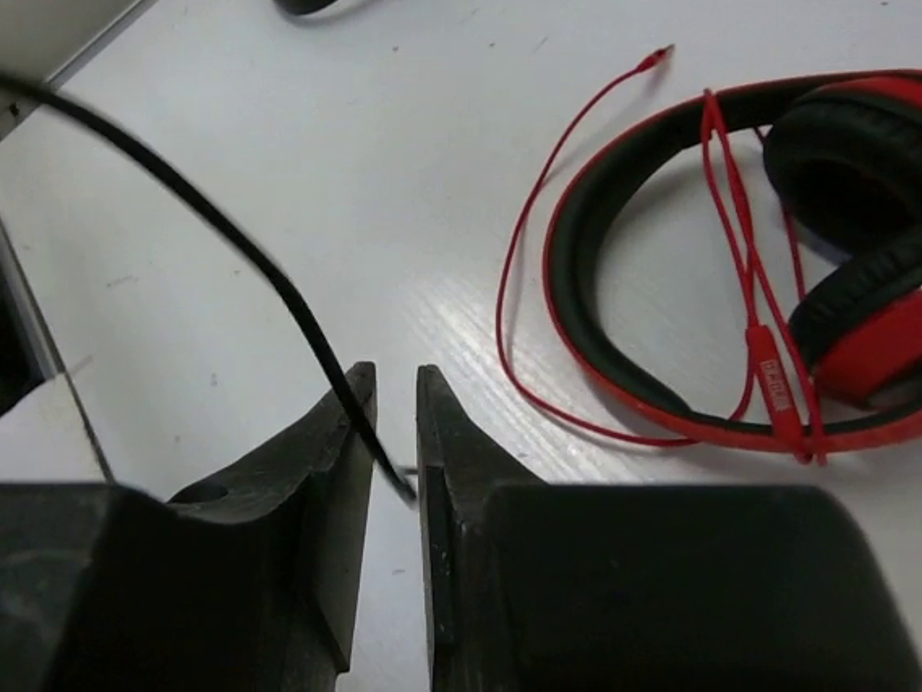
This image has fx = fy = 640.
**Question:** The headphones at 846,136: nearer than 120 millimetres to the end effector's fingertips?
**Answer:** Nope.

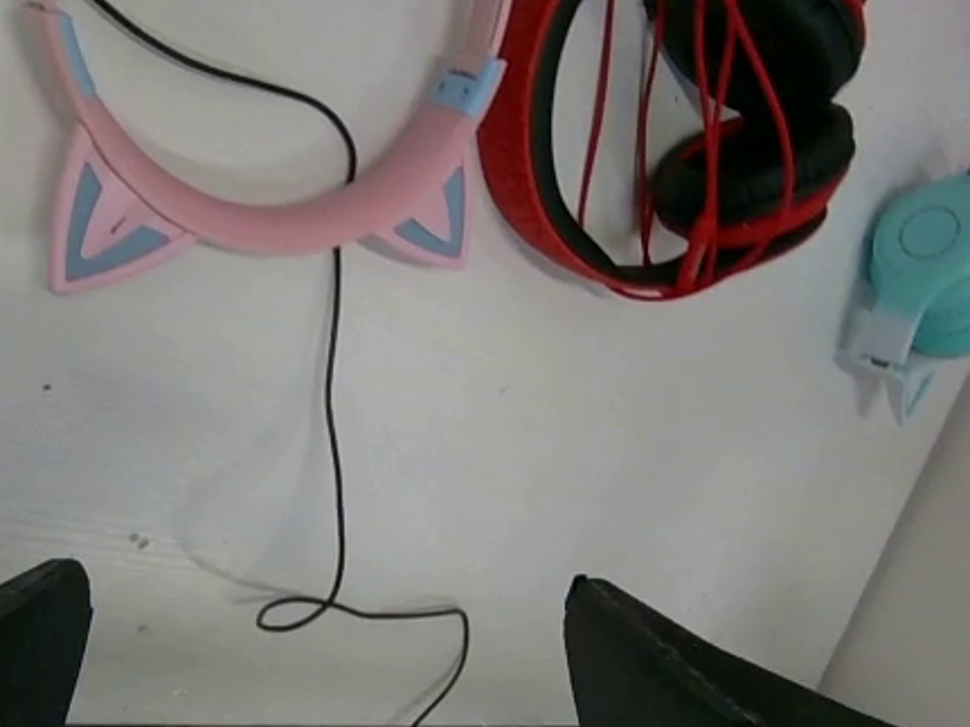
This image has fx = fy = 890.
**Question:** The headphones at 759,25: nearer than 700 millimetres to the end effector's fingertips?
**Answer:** Yep.

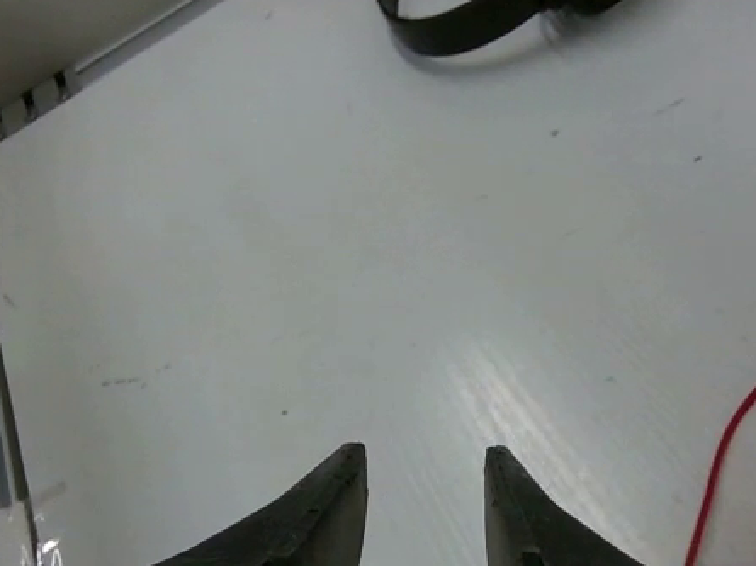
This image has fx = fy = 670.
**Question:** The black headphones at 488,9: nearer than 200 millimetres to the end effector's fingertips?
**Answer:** Nope.

